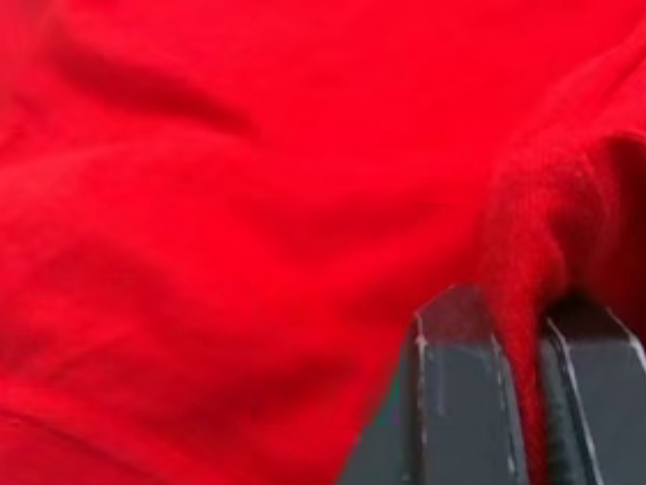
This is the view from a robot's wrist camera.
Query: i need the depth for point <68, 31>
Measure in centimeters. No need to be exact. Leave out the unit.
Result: 22
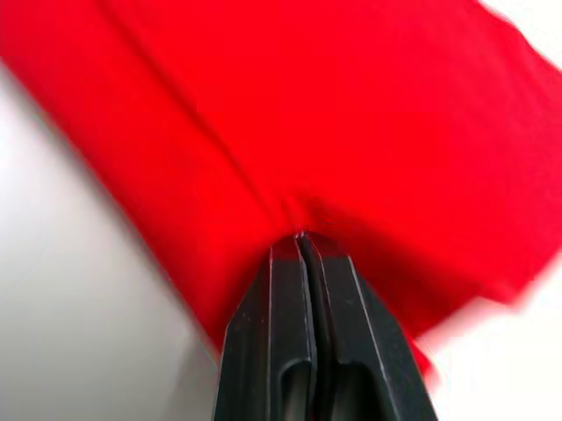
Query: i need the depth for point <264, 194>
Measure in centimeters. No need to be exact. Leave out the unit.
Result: 10
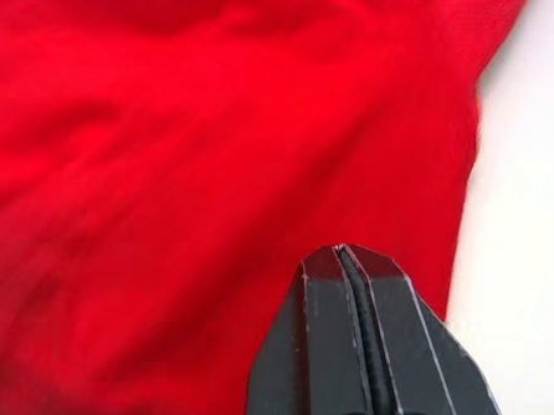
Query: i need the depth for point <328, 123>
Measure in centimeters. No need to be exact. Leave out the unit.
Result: 12
